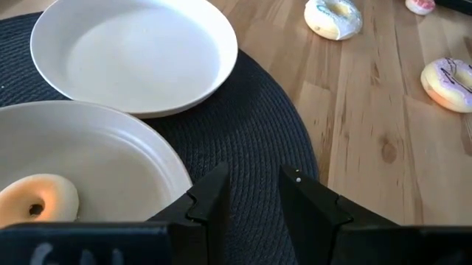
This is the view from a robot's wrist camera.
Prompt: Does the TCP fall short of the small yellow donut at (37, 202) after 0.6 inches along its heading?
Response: Yep.

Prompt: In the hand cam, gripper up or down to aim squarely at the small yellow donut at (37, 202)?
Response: Down.

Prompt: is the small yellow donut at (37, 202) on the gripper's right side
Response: Nope.

